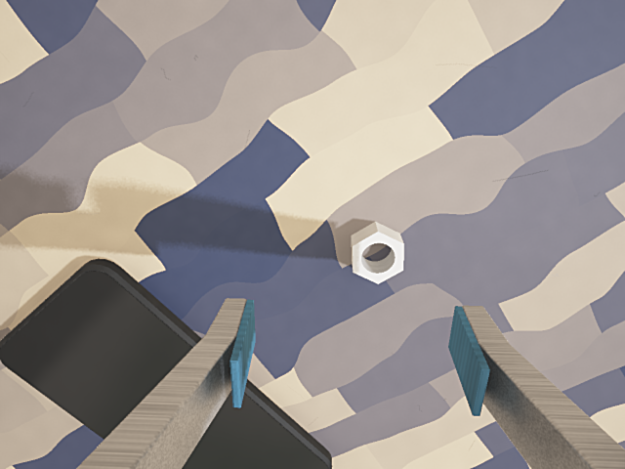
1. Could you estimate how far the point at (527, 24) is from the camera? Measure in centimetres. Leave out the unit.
16.2
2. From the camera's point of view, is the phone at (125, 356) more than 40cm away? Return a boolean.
false
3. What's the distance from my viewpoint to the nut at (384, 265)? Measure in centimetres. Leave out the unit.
19.3
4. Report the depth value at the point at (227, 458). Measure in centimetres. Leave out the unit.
23.2
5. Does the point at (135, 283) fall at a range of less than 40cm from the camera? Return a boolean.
true
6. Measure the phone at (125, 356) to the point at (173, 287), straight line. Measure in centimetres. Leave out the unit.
3.7
